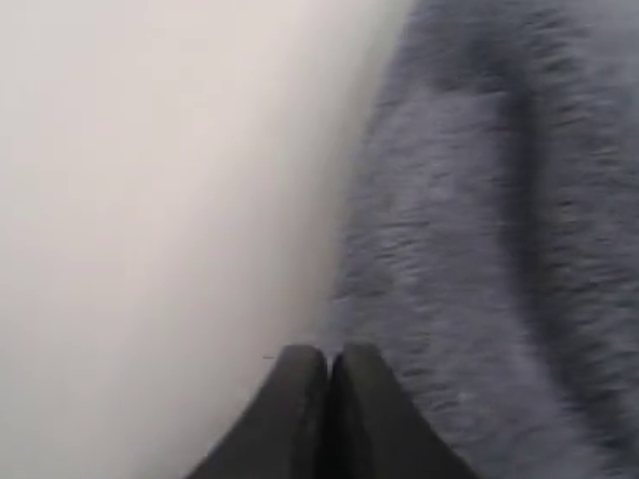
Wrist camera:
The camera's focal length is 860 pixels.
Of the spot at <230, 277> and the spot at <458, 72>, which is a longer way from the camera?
the spot at <230, 277>
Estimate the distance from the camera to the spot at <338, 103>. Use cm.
26.4 centimeters
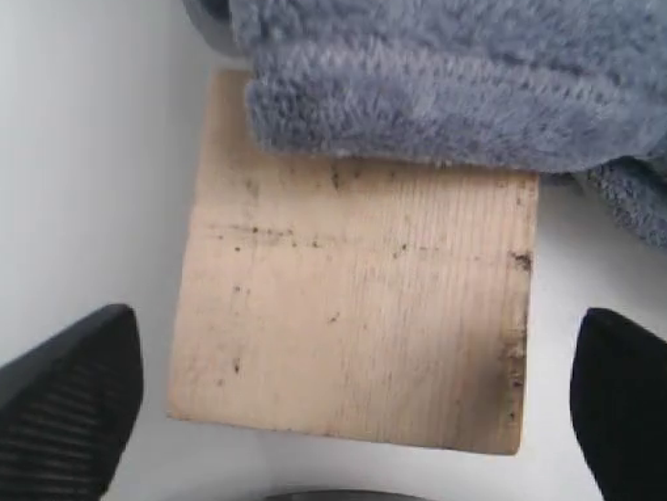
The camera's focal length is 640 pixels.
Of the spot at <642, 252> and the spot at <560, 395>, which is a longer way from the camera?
the spot at <642, 252>
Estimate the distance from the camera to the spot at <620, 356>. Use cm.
9.8 centimeters
